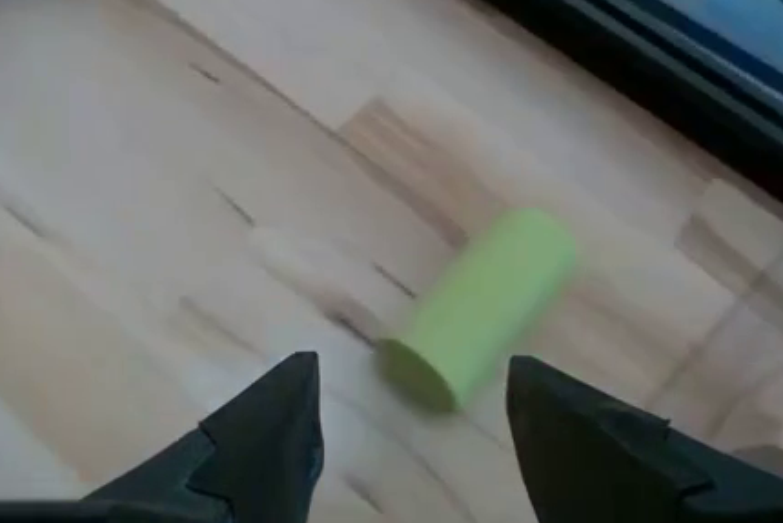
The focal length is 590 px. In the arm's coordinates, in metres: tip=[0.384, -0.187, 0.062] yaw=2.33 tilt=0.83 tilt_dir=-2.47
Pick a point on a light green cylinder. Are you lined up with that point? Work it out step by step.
Light green cylinder: at (488, 297)
Going straight down, the gripper lands at: (377, 445)
Gap right in the image ≈ 0.031 m
Gap up in the image ≈ 0.040 m
Image right, in the arm's axes = (cos(yaw), sin(yaw)) = (cos(2.33), sin(2.33)) = (-0.688, 0.725)
Image up, in the arm's axes = (-sin(yaw), cos(yaw)) = (-0.725, -0.688)
Move = gap right * image right + gap up * image up = 0.031 * (-0.688, 0.725) + 0.040 * (-0.725, -0.688) = (-0.050, -0.005) m
Goal = tip + move = (0.384, -0.187) + (-0.050, -0.005) = (0.334, -0.192) m
Length of the move = sqrt((-0.050)^2 + (-0.005)^2) = 0.050 m
Lined up (within 0.02 m)? 0.050 >= 0.02, so no
